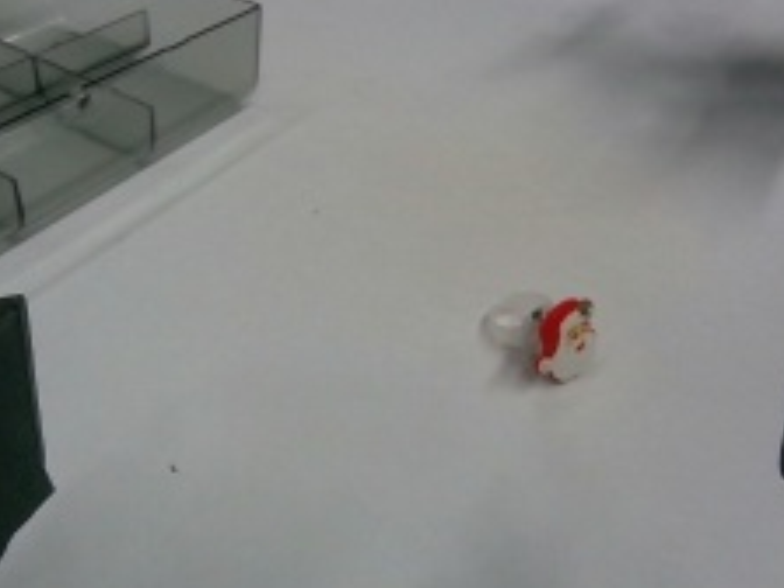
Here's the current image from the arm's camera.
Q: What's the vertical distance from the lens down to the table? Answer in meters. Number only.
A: 0.165
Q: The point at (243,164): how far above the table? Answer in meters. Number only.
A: 0.000
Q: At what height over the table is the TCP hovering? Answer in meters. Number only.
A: 0.083
